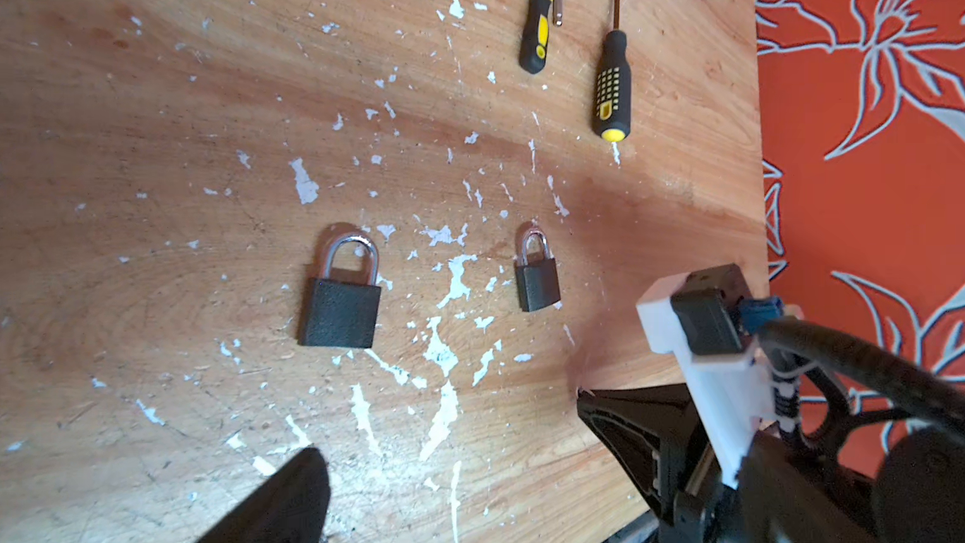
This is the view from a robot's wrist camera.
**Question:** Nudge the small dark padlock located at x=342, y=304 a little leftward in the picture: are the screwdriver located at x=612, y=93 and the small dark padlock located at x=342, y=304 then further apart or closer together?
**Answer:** Further apart

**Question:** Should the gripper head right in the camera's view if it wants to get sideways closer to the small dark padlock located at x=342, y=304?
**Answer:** No

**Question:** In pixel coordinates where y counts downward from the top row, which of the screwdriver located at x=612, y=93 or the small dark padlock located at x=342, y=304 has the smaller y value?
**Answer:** The screwdriver

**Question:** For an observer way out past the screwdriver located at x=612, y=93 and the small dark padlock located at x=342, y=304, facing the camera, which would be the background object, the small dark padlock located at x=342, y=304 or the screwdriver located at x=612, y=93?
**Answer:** The small dark padlock

